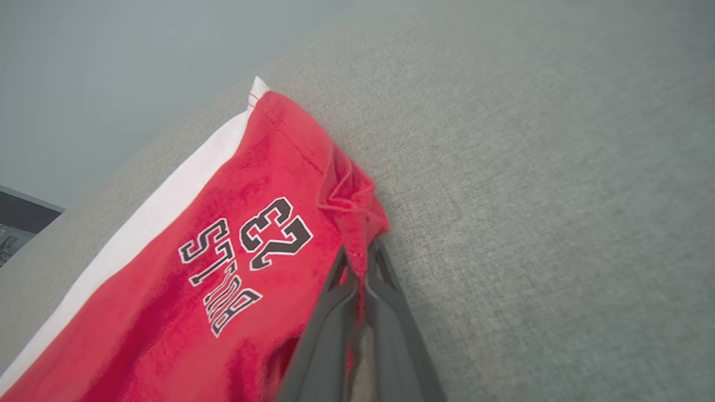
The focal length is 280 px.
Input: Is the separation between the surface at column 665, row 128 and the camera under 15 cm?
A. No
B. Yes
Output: B
